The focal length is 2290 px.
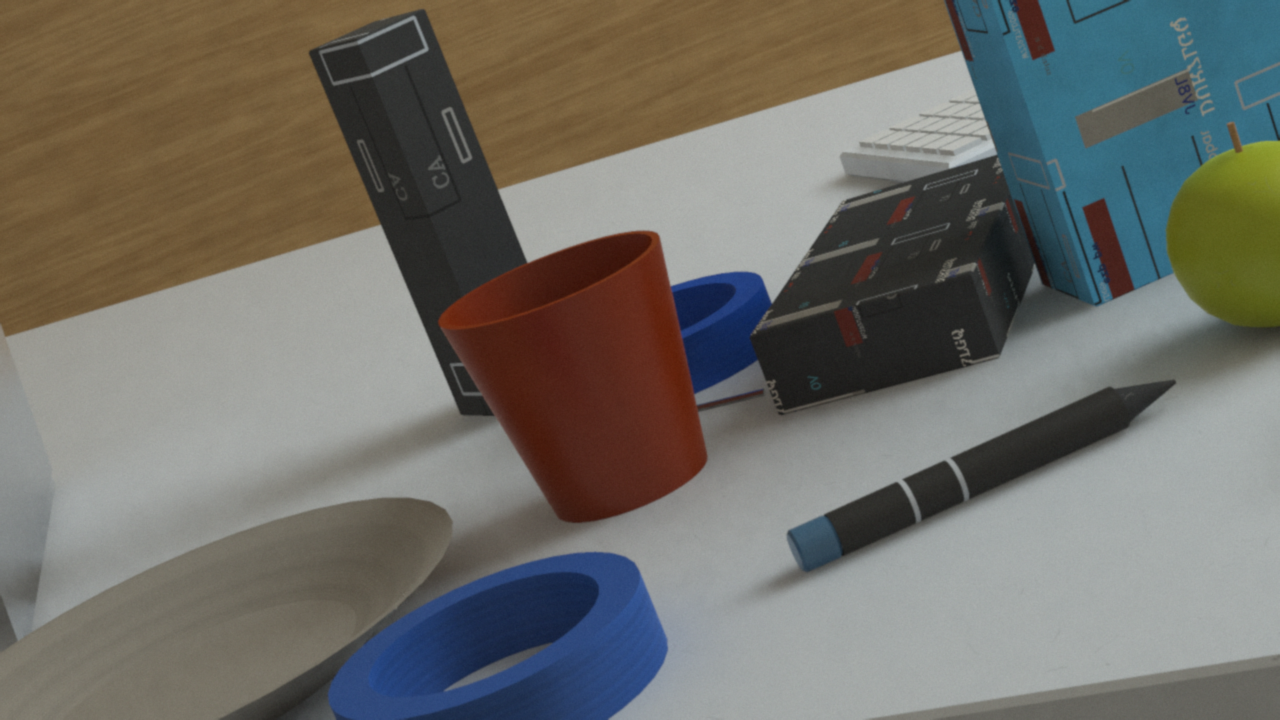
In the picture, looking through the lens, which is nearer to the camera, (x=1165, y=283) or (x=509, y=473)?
(x=1165, y=283)

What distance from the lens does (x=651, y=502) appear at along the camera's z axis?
83.7cm

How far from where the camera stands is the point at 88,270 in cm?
368.7

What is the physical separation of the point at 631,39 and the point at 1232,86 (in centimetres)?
290.0

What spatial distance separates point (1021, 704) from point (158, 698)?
364mm

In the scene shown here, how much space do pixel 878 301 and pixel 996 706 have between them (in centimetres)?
28.6

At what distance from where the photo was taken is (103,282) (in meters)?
3.69

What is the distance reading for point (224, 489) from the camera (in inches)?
43.09

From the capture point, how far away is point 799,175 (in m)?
1.28

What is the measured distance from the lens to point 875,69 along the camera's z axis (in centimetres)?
377.1

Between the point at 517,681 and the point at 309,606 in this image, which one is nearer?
the point at 517,681

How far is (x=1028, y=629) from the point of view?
617 mm

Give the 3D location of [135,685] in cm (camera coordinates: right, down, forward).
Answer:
(-18.7, 12.0, 84.7)

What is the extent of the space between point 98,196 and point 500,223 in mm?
2771

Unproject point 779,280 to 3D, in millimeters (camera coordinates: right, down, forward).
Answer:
(65, -37, 1075)

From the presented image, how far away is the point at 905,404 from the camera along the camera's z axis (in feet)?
2.74

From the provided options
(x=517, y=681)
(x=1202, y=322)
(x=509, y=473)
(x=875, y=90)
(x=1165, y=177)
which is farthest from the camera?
(x=875, y=90)
